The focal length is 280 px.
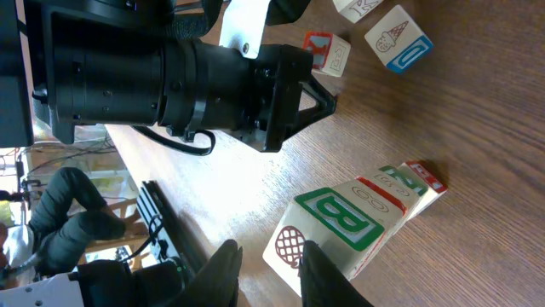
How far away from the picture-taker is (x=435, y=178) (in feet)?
0.658

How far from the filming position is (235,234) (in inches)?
14.23

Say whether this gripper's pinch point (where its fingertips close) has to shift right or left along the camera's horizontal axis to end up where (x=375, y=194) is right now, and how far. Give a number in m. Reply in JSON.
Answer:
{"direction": "right", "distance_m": 0.057}

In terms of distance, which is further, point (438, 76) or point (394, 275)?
point (394, 275)

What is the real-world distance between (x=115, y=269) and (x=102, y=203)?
153.7cm

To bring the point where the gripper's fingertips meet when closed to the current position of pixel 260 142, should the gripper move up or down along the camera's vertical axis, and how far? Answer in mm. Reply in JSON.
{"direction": "up", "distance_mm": 41}

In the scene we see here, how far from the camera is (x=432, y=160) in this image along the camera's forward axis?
204 mm

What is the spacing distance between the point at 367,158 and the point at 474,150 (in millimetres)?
76

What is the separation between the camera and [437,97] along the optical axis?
0.201 m

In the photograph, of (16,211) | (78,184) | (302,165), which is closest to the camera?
(302,165)

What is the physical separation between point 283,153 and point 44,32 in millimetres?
223

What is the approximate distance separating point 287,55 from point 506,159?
15.4cm

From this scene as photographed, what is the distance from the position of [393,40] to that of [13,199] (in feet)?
7.387

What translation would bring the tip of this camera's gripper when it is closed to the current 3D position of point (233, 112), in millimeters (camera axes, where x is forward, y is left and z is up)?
(85, 23, 61)

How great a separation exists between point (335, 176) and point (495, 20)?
0.160 m

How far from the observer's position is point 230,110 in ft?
0.582

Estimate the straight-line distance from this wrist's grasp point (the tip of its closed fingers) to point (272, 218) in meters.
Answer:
0.225

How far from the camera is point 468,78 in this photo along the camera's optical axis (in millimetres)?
188

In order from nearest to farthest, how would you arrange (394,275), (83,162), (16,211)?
(394,275), (16,211), (83,162)

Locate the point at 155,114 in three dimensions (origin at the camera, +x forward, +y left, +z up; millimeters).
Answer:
(156, 65, 21)

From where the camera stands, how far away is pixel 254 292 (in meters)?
0.339

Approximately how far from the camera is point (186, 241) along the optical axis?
1.449 feet

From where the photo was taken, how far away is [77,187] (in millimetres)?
1551

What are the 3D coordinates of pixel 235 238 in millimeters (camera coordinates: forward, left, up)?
(362, 45, -112)

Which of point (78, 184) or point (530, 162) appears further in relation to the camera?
point (78, 184)

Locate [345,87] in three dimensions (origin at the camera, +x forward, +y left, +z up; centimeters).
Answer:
(25.1, -6.8, 5.9)

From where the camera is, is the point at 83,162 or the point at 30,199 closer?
the point at 30,199
